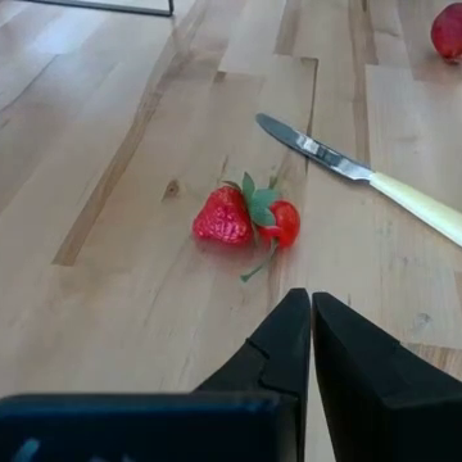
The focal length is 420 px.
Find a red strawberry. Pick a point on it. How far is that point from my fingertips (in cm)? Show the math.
Where the fingertips would meet: pixel (311, 307), depth ≈ 11.0 cm
Red strawberry: pixel (222, 223), depth ≈ 22.2 cm
Forward = object depth - fingertip depth = 22.2 - 11.0 = 11.2 cm
Right of the fingertips ≈ -3.7 cm
Down from the fingertips ≈ -2.5 cm
Distance = sqrt(forward^2 + right^2 + down^2) = sqrt(11.2^2 + (-3.7)^2 + (-2.5)^2) = 12.1 cm
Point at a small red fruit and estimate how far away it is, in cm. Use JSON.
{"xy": [456, 34], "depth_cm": 38.3}
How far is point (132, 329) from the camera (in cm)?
19.8
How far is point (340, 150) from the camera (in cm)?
30.0
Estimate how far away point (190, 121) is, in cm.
31.2
